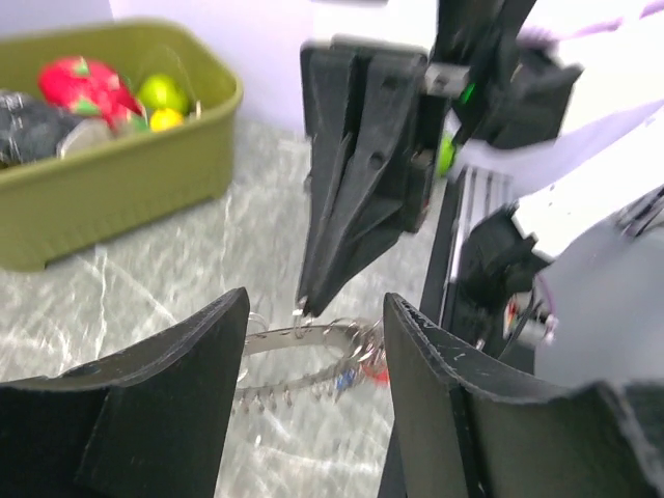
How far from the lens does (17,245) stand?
1.492 feet

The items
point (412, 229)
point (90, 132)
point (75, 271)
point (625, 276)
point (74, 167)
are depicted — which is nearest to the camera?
point (412, 229)

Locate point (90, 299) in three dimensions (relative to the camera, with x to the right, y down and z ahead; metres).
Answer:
(-0.295, 0.059, 0.496)

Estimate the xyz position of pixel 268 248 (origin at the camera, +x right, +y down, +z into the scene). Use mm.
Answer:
(-89, -4, 582)

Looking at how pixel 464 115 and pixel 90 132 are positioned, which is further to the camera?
pixel 90 132

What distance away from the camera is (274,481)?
1.318ft

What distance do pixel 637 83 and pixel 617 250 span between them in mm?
485

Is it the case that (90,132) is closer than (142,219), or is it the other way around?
(90,132)

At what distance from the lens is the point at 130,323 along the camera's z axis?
0.484m

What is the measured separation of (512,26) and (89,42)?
59.8 centimetres

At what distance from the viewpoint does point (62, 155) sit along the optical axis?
42.3 cm

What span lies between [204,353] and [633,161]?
0.441 meters

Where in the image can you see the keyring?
(301, 336)

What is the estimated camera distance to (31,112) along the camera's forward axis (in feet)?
1.418

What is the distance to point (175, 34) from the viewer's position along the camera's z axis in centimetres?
61.4

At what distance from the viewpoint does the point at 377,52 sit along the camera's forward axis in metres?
0.185

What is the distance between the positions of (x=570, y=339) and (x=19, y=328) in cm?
69.2

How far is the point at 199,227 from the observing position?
23.14 inches
